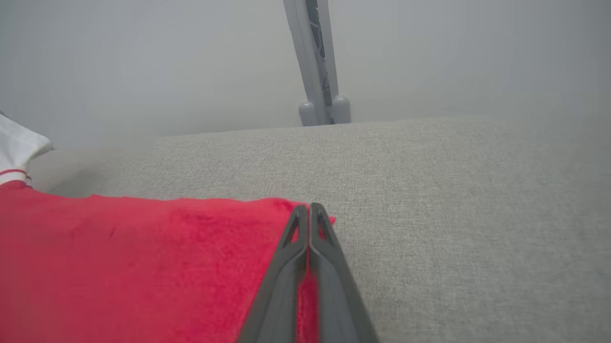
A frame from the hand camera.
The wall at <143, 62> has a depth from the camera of 20.4 inches.
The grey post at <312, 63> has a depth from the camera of 18.5 inches.
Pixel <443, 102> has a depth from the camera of 18.7 inches.
